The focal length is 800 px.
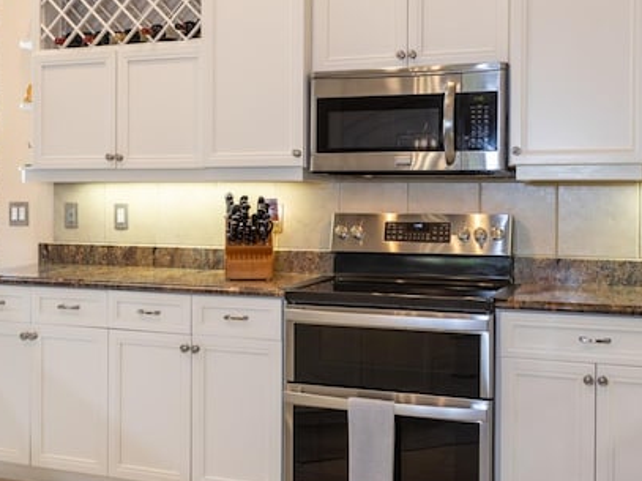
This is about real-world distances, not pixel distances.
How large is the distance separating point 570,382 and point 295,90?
1490 millimetres

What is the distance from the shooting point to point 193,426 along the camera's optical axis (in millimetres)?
3104

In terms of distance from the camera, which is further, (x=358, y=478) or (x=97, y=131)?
(x=97, y=131)

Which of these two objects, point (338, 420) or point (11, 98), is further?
point (11, 98)

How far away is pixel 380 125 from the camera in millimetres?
3090

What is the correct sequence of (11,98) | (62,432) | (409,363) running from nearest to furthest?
(409,363) → (62,432) → (11,98)

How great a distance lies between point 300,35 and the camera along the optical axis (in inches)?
124

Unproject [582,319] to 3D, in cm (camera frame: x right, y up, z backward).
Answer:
(85, -25, -263)

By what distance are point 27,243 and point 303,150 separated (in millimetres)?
1714

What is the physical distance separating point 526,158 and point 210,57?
52.7 inches

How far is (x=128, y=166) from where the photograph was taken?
3477 millimetres

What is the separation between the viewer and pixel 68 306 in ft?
10.7

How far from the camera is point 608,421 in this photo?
2.62 meters

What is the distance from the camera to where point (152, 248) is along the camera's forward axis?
12.4ft

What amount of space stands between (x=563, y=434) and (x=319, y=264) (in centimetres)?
128

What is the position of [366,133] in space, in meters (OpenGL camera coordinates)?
(0.18, 0.42, -3.11)

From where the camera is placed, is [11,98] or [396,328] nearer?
[396,328]

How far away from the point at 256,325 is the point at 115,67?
1355mm

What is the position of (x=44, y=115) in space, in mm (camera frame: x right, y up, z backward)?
(-1267, 572, -3591)

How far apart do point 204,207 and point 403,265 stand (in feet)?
3.28

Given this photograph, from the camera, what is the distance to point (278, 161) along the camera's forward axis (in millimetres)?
3205

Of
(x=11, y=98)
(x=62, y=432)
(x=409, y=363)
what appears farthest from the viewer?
(x=11, y=98)

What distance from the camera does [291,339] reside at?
293 cm
